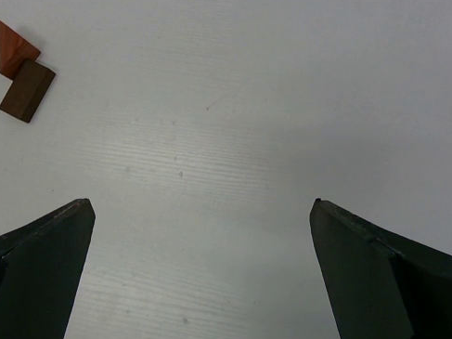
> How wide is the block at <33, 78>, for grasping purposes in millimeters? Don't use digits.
thirty-three millimetres
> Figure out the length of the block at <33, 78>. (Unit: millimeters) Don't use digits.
fifty-nine millimetres
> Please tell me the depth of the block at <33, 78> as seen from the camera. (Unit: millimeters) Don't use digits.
three hundred sixty-six millimetres
